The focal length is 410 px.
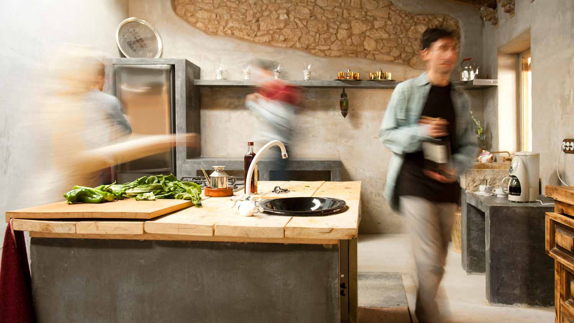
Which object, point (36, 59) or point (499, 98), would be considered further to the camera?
point (499, 98)

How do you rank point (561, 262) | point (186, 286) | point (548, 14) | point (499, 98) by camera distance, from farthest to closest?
point (499, 98) → point (548, 14) → point (561, 262) → point (186, 286)

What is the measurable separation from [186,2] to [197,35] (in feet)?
1.56

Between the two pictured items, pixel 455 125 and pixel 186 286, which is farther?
pixel 455 125

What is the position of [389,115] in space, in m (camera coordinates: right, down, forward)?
(0.54, -0.25, 2.15)

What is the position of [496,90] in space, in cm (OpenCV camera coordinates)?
(262, -89, 510)

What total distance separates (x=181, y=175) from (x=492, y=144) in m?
4.00

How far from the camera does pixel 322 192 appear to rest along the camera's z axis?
2.66 meters

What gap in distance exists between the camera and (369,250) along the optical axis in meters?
4.80

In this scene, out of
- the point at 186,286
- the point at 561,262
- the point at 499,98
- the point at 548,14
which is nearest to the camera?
the point at 186,286

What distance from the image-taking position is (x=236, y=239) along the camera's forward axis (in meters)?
1.67

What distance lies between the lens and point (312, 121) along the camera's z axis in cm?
573

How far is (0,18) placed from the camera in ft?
11.1

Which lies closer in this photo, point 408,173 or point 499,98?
point 408,173

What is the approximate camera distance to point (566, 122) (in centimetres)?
331

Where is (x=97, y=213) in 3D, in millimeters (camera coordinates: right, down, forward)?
(-822, 226, 1763)

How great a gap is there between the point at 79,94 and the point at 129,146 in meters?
0.76

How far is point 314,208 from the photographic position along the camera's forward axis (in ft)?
7.50

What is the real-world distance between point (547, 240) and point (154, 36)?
5224 millimetres

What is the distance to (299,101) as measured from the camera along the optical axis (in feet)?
17.9

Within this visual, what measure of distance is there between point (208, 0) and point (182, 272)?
15.9ft

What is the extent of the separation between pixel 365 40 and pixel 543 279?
3753mm

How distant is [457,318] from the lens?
112 inches
